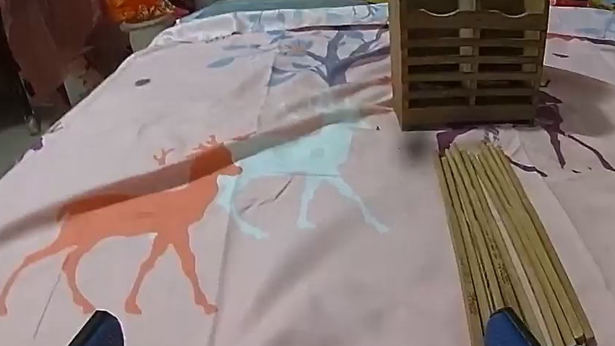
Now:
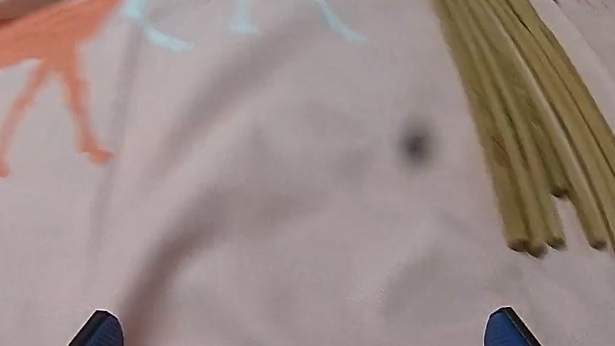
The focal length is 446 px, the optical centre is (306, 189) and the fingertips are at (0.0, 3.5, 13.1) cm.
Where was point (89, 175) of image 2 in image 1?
[202, 320]
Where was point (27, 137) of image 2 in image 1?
[154, 290]
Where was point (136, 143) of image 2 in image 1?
[233, 302]
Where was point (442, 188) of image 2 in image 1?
[432, 332]
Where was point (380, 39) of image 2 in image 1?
[400, 229]
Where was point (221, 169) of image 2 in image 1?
[291, 320]
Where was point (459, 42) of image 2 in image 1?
[457, 227]
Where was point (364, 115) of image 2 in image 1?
[384, 286]
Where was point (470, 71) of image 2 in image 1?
[462, 249]
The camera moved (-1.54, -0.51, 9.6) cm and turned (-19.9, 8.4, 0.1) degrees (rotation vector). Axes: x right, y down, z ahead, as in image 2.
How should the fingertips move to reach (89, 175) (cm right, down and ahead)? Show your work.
In image 1: (202, 320)
Lens distortion: too large to triangulate
Depth ≈ 15.8 cm
Right of the camera ≈ -8.4 cm
Down from the camera ≈ -0.5 cm
Offset = (right, down, depth) - fingertips = (-8.4, -0.5, 15.8) - (0.0, 3.5, 13.1) = (-8.4, -4.0, 2.7) cm
Would closing now pinch that exact spot? no
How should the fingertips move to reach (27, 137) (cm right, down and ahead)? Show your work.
In image 1: (154, 290)
Lens distortion: too large to triangulate
Depth ≈ 16.9 cm
Right of the camera ≈ -12.4 cm
Down from the camera ≈ -2.3 cm
Offset = (right, down, depth) - fingertips = (-12.4, -2.3, 16.9) - (0.0, 3.5, 13.1) = (-12.4, -5.8, 3.8) cm
Would closing now pinch that exact spot? no
